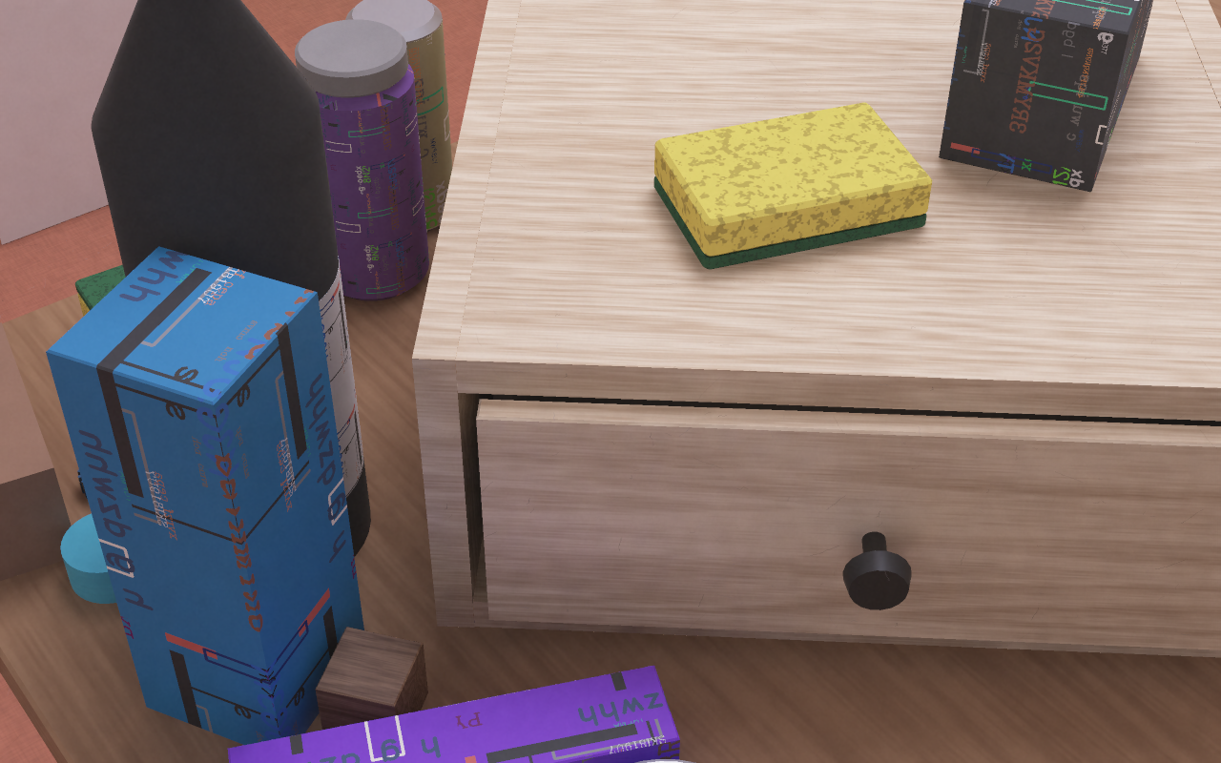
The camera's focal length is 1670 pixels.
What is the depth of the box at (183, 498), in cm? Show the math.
True span ~ 9.8 cm
Opposite edges: (91, 511), (342, 476)
Apparent span = sqrt((342 - 91)**2 + (511 - 476)**2) = 253 px
Depth = focal length * true span / apparent span = 1670 * 9.8 / 253 = 64.7 cm
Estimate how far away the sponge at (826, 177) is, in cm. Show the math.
True span ~ 10.8 cm
Opposite edges: (667, 207), (915, 162)
Apparent span = sqrt((915 - 667)**2 + (207 - 162)**2) = 252 px
Depth = focal length * true span / apparent span = 1670 * 10.8 / 252 = 71.6 cm
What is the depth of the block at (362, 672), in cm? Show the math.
True span ~ 4.5 cm
Opposite edges: (318, 681), (424, 662)
Apparent span = sqrt((424 - 318)**2 + (681 - 662)**2) = 108 px
Depth = focal length * true span / apparent span = 1670 * 4.5 / 108 = 69.6 cm
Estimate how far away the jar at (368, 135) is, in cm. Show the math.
True span ~ 15.3 cm
Opposite edges: (344, 20), (401, 294)
Apparent span = sqrt((401 - 344)**2 + (294 - 20)**2) = 280 px
Depth = focal length * true span / apparent span = 1670 * 15.3 / 280 = 91.3 cm
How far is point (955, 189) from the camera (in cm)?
74.8
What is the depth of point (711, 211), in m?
0.691
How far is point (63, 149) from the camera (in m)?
2.049
